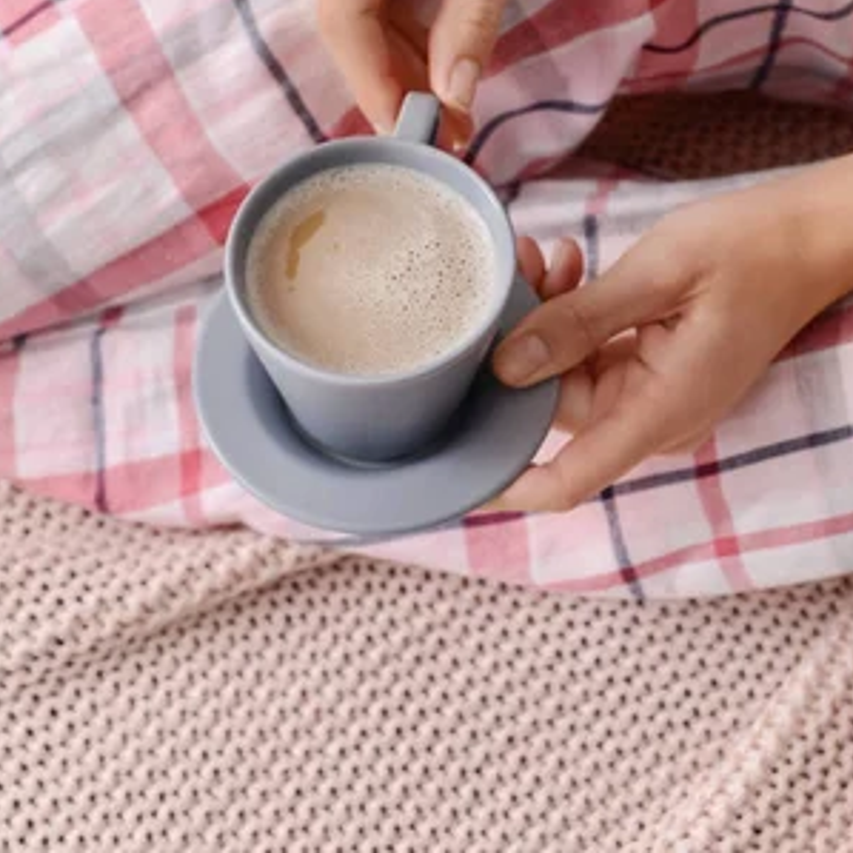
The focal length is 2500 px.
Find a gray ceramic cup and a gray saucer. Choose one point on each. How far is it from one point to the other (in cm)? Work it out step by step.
Gray ceramic cup: at (383, 395), depth ≈ 71.0 cm
Gray saucer: at (349, 486), depth ≈ 76.5 cm
Offset across the image ≈ 3.3 cm
Depth offset = 76.5 - 71.0 = 5.5 cm
Distance = √(offset across the image² + depth offset²) = √(3.3² + 5.5²) = 6.4 cm
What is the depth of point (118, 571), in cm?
88.0
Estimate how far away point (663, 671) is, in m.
0.883
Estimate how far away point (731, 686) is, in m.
0.882
